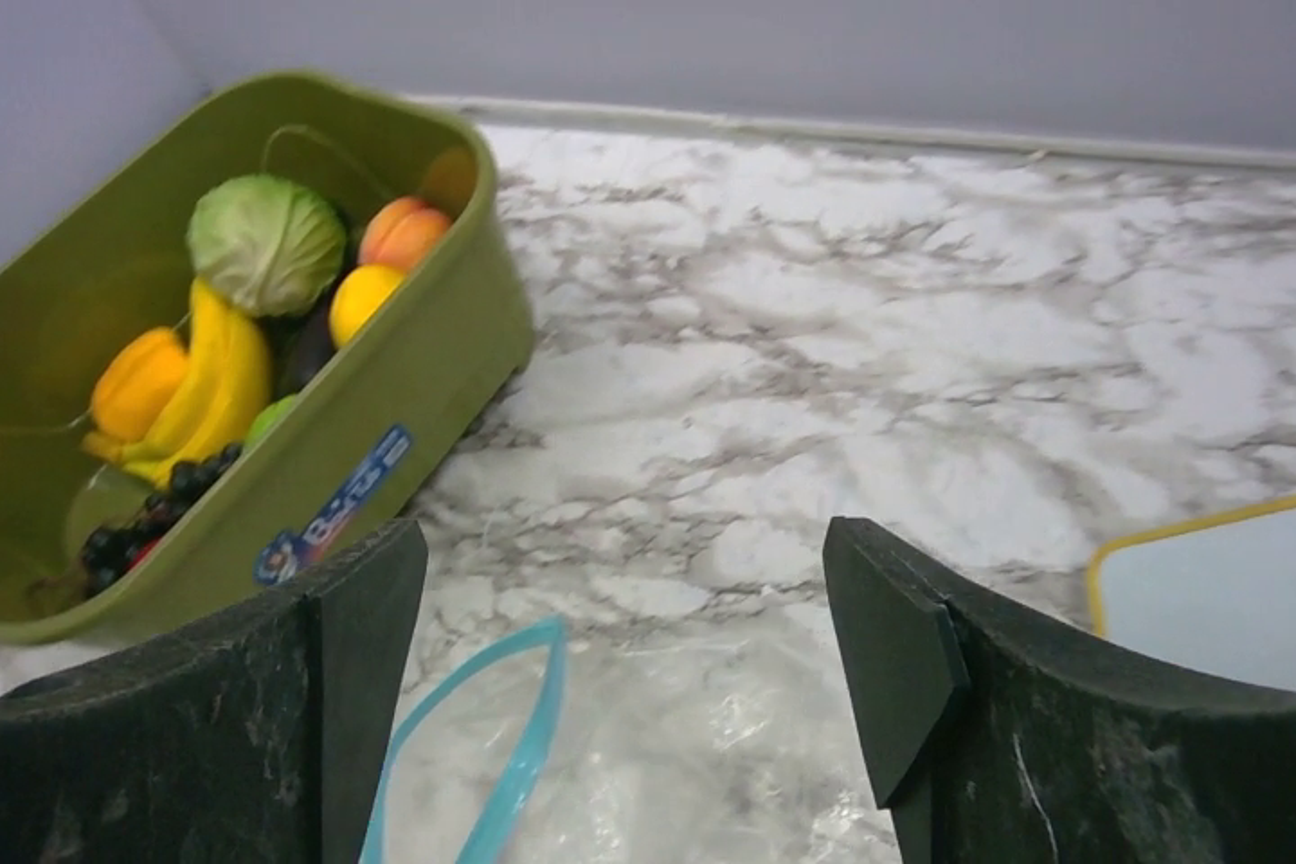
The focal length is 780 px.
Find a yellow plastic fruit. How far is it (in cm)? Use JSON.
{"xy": [132, 391], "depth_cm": 53.8}
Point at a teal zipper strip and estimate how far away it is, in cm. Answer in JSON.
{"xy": [546, 634], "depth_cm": 49.1}
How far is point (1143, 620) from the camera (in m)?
0.40
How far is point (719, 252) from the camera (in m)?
0.62
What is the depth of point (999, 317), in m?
0.55
